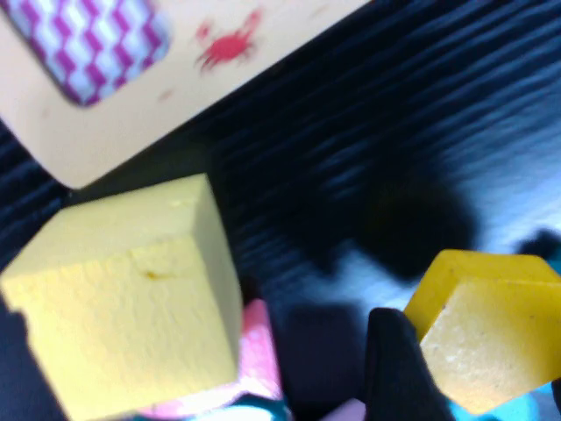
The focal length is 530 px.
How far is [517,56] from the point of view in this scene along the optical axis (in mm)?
120

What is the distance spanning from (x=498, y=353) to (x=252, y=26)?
82 mm

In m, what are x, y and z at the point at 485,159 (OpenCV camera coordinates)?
(0.049, -0.014, 0.129)

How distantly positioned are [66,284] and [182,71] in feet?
0.155

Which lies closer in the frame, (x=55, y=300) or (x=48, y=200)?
(x=55, y=300)

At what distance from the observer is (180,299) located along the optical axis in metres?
0.097

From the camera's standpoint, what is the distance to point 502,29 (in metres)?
0.117

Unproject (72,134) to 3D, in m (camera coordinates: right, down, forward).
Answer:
(-0.043, -0.017, 0.111)

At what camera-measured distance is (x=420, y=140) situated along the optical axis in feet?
0.412

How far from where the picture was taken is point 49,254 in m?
0.098

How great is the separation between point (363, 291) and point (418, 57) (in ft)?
0.199

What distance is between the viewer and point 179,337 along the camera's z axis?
0.327ft

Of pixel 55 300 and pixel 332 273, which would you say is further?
pixel 332 273

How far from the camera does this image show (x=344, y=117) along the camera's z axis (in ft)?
0.399

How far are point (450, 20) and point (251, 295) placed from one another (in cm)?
8.0

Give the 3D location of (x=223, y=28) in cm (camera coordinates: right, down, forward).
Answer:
(-1.2, -3.7, 10.6)

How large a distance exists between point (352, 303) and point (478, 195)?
42 millimetres

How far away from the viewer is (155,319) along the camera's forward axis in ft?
0.321

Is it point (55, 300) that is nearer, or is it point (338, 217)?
point (55, 300)

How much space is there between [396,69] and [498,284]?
51 millimetres

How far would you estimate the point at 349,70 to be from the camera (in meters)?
0.118
